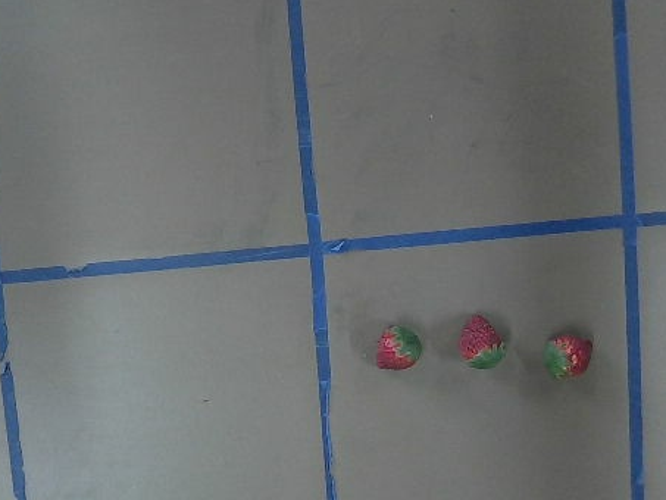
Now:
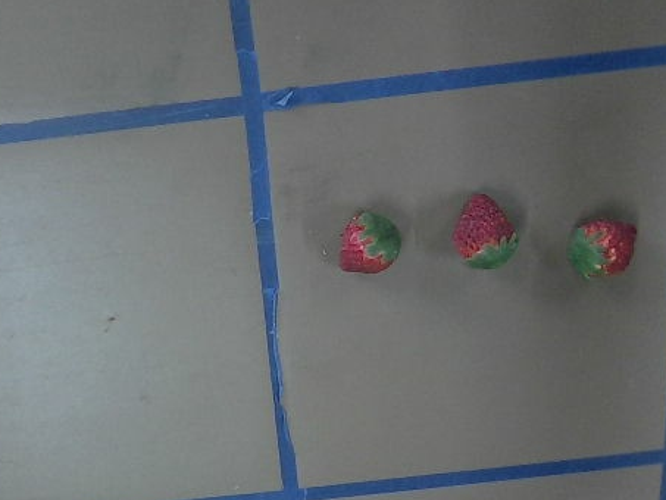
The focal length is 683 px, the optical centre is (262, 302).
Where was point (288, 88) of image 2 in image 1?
[341, 239]
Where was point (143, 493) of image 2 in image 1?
out of view
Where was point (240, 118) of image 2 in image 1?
[307, 258]
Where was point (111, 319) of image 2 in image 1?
[205, 401]
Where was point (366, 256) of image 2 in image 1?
[397, 355]
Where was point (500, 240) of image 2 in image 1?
[492, 346]
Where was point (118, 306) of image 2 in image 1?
[211, 391]
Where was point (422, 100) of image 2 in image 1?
[434, 249]
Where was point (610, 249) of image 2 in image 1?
[572, 355]
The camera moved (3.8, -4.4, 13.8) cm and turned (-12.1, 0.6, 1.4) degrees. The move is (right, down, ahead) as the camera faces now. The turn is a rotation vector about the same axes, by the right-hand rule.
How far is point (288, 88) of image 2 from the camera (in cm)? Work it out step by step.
In image 1: (341, 239)
Lens distortion: small
With the camera's turn undone = (341, 239) rotated by (12.1, -0.6, -1.4) degrees = (334, 87)
Shift in x = 334 - 288 = 46 px
Pixels from centre = 334 - 262 = 72 px
Depth = (focal length * move right - pixels from centre * move ahead) / shift = (683 * 3.8 - 72 * 13.8) / 46 = (2595.4 - 993.6) / 46 = 1601.8 / 46 = 34.8 cm
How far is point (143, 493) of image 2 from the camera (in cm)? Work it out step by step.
In image 1: out of view, so can't triangulate
Depth by eye: about 42.8 cm
